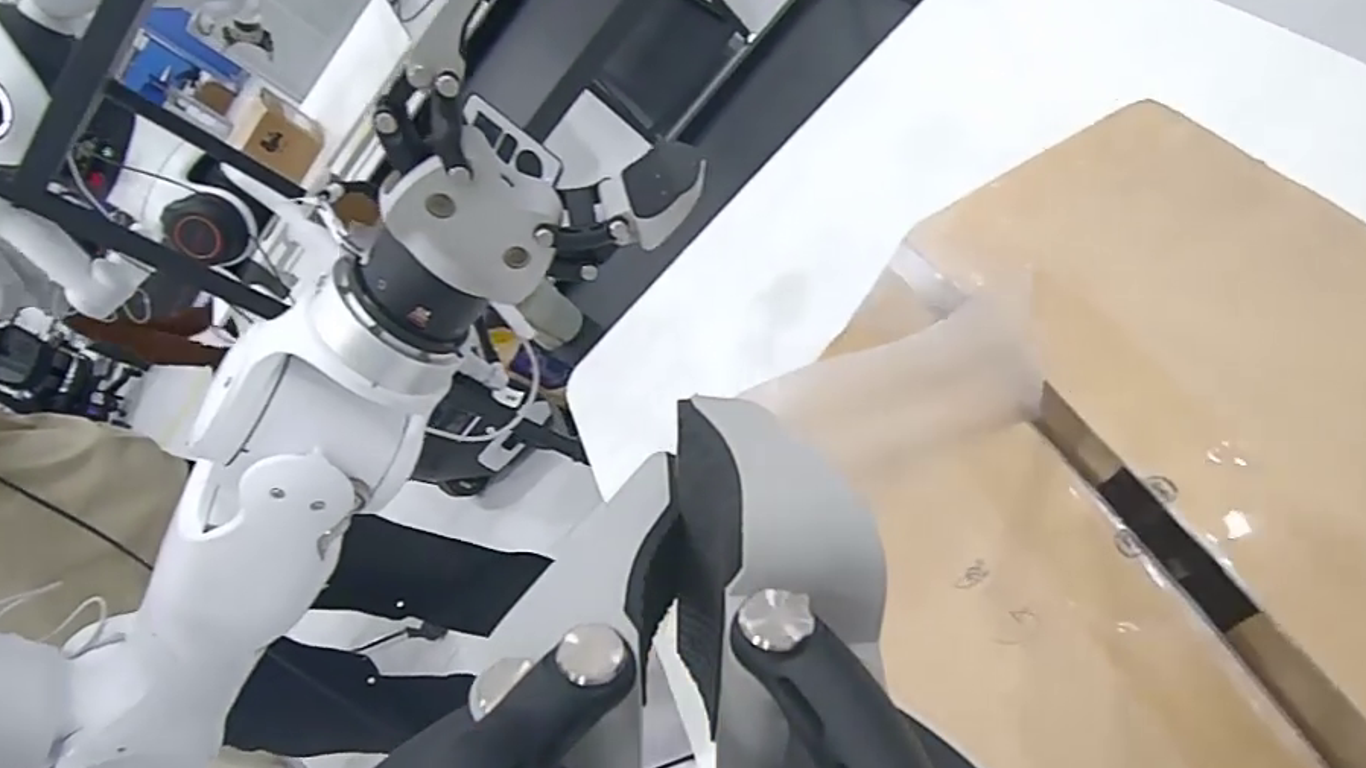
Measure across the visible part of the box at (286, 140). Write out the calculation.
Physical size ≈ 19.0 cm
Opposite edges: (241, 111), (315, 160)
Size in pixels = √((315 − 241)² + (160 − 111)²) = 89 px
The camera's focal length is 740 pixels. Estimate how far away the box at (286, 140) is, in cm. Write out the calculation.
Distance = focal length × physical size / size in pixels = 740 × 19.0 / 89 = 158.0 cm
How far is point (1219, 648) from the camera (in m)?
0.22
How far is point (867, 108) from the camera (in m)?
0.62
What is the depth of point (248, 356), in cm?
35.1
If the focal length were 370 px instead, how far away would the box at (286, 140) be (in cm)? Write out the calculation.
Distance = focal length × physical size / size in pixels = 370 × 19.0 / 89 = 79.0 cm
